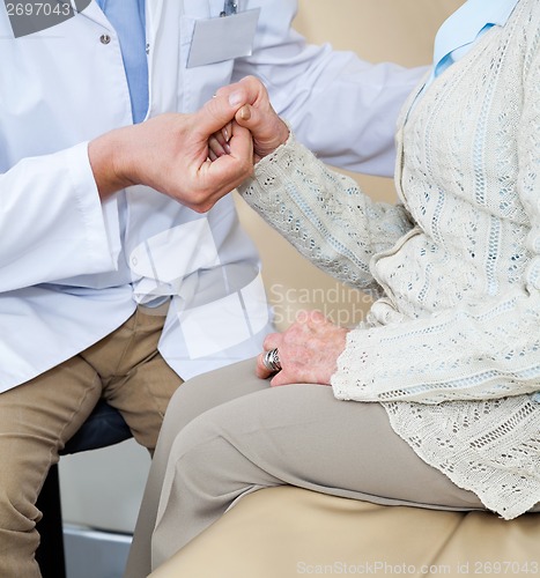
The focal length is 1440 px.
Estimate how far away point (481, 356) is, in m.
1.184
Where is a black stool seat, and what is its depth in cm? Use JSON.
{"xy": [98, 430], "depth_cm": 158.9}
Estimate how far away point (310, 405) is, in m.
1.251
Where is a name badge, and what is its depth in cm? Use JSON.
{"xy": [223, 38], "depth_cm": 157.8}
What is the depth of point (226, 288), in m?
1.619
